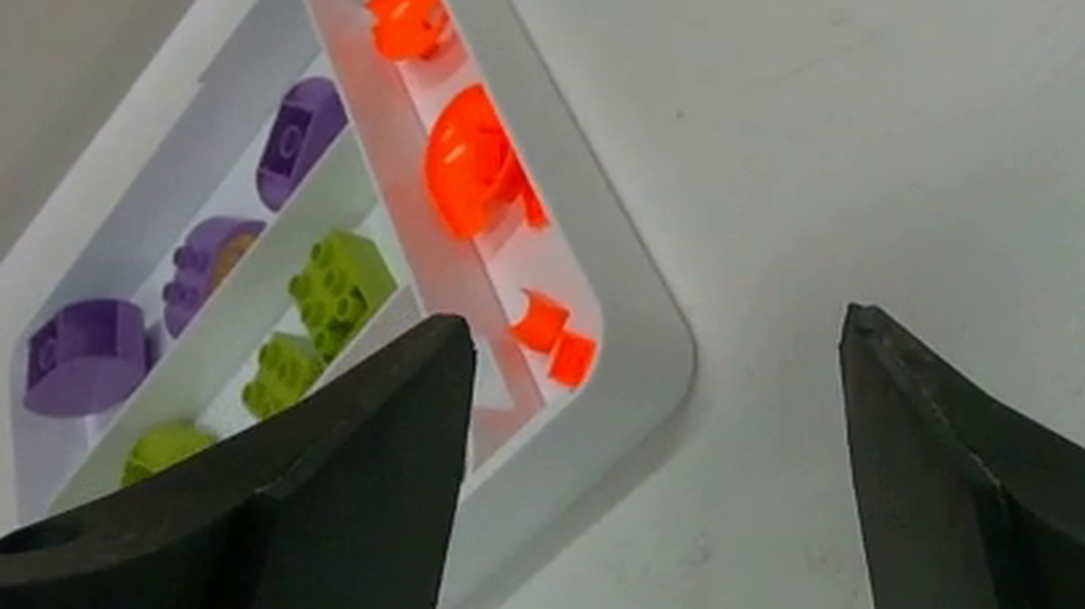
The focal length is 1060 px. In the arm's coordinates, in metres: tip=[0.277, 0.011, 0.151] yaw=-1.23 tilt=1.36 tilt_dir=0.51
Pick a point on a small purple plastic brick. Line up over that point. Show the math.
Small purple plastic brick: at (220, 241)
Where the gripper would land: (1028, 461)
Gap right in the image: about -0.328 m
Gap up in the image: about 0.127 m
Image right, in the arm's axes = (cos(yaw), sin(yaw)) = (cos(-1.23), sin(-1.23)) = (0.334, -0.942)
Image up, in the arm's axes = (-sin(yaw), cos(yaw)) = (0.942, 0.334)
Move = gap right * image right + gap up * image up = -0.328 * (0.334, -0.942) + 0.127 * (0.942, 0.334) = (0.010, 0.351) m
Goal = tip + move = (0.277, 0.011) + (0.010, 0.351) = (0.287, 0.362) m
Distance to move = sqrt(0.010^2 + 0.351^2) = 0.351 m
Lined up before moving (within 0.02 m)? 0.351 >= 0.02, so no
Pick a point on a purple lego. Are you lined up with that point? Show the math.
Purple lego: at (89, 356)
Where the gripper would land: (1028, 461)
Gap right in the image: about -0.398 m
Gap up in the image: about 0.085 m
Image right, in the arm's axes = (cos(yaw), sin(yaw)) = (cos(-1.23), sin(-1.23)) = (0.334, -0.942)
Image up, in the arm's axes = (-sin(yaw), cos(yaw)) = (0.942, 0.334)
Move = gap right * image right + gap up * image up = -0.398 * (0.334, -0.942) + 0.085 * (0.942, 0.334) = (-0.053, 0.403) m
Goal = tip + move = (0.277, 0.011) + (-0.053, 0.403) = (0.224, 0.414) m
Distance to move = sqrt((-0.053)^2 + 0.403^2) = 0.406 m
Lined up (within 0.02 m)? 0.406 >= 0.02, so no
